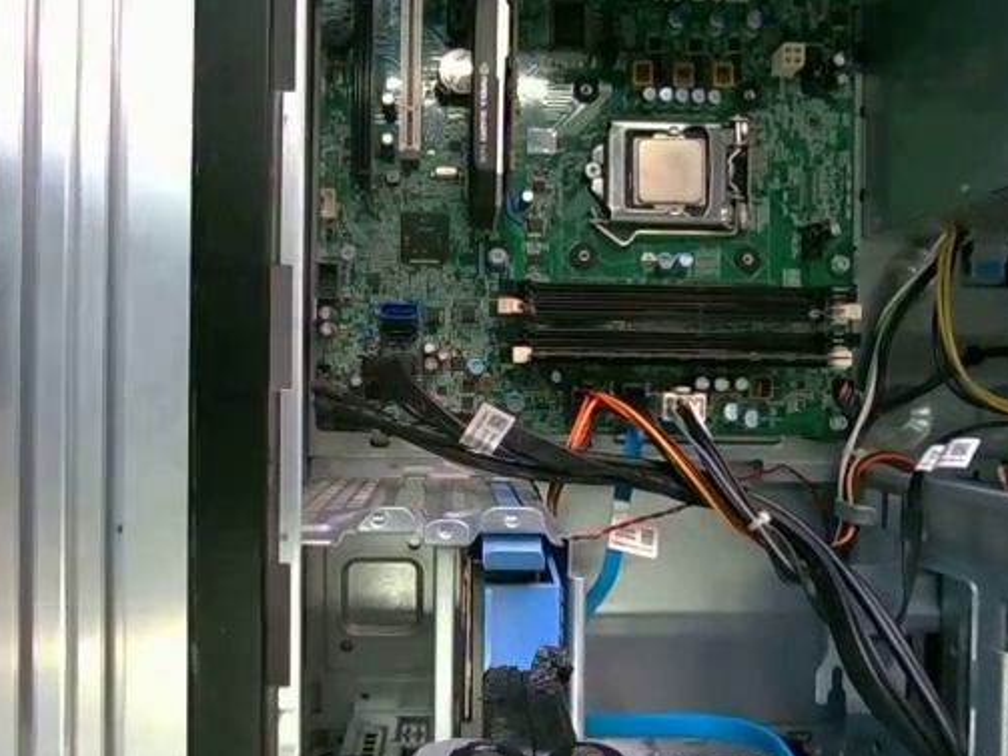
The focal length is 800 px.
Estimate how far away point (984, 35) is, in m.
0.286
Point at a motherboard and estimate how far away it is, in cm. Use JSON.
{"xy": [588, 185], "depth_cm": 35.5}
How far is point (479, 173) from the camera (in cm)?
28.4
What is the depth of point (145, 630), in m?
0.369
